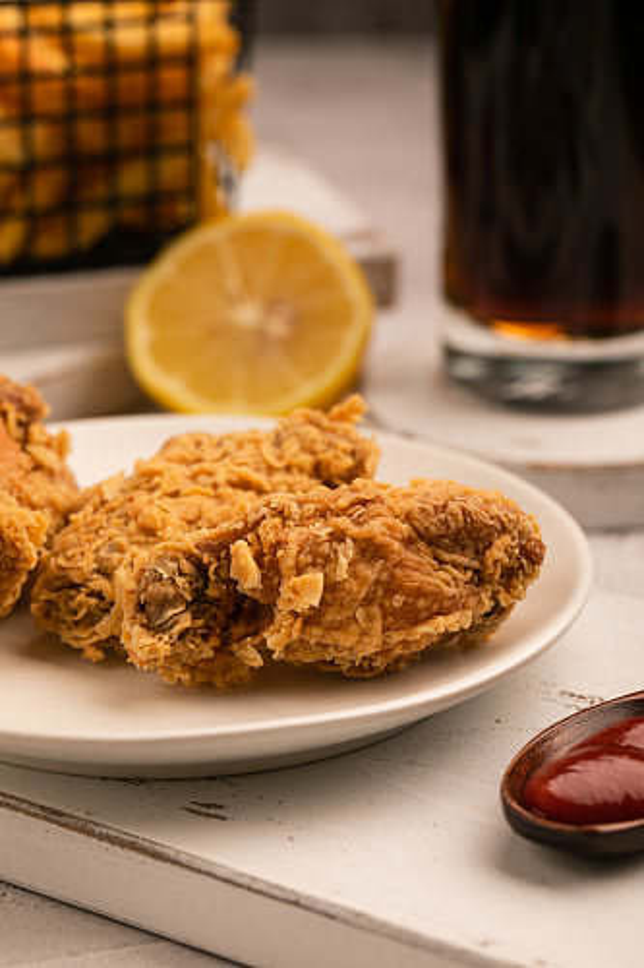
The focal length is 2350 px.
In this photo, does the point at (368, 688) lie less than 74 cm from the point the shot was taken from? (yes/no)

yes

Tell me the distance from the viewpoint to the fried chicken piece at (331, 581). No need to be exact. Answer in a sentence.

The z-distance from the camera to the fried chicken piece at (331, 581) is 47 cm.

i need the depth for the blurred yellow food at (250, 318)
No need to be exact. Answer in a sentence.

The blurred yellow food at (250, 318) appears at a camera distance of 69 cm.

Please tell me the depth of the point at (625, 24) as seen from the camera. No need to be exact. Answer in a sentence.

The distance between the lens and the point at (625, 24) is 64 cm.

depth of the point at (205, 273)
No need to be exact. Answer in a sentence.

The point at (205, 273) appears at a camera distance of 70 cm.

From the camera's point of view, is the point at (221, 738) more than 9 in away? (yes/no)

yes

